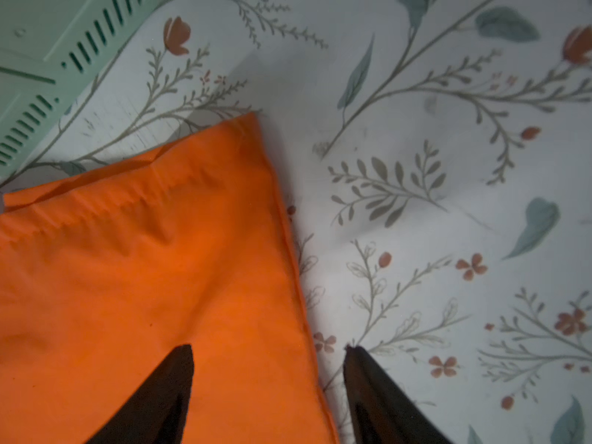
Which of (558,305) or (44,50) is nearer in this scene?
(44,50)

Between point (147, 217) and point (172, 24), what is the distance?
9.0cm

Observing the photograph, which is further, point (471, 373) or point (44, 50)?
point (471, 373)

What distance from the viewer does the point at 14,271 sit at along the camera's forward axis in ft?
0.459

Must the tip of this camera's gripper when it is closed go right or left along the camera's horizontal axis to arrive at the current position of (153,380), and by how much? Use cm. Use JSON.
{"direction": "left", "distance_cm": 3.2}

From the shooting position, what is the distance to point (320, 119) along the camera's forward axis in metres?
0.120

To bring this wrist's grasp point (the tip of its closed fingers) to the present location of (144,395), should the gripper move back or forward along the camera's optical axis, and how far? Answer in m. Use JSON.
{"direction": "back", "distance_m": 0.033}

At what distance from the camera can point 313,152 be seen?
12.4 cm

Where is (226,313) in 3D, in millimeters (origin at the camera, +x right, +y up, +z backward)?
(-40, -48, -138)

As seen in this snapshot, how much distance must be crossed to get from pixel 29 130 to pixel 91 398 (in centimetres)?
16.1

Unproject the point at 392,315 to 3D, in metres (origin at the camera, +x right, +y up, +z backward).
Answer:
(0.052, -0.048, -0.143)

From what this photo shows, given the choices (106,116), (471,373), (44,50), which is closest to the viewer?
(44,50)

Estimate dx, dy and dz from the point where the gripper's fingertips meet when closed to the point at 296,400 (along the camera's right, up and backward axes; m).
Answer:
(0.008, -0.050, -0.055)

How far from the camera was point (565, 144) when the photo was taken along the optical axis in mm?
116

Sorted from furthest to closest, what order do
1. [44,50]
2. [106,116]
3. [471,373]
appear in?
[471,373], [106,116], [44,50]

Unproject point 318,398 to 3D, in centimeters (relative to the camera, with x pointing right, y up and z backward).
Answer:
(1.2, -9.7, -15.1)

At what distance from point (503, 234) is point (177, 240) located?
162mm

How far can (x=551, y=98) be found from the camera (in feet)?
0.366

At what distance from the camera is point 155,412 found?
60mm

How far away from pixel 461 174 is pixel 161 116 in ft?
0.490

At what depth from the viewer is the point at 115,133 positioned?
0.127 meters

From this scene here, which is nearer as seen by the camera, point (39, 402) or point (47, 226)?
point (47, 226)

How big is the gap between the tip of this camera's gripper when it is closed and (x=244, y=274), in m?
0.050

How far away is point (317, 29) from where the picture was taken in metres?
0.111

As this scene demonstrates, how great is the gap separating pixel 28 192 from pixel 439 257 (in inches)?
9.19

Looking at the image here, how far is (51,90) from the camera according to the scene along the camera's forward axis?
0.357ft

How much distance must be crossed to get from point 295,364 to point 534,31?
0.179m
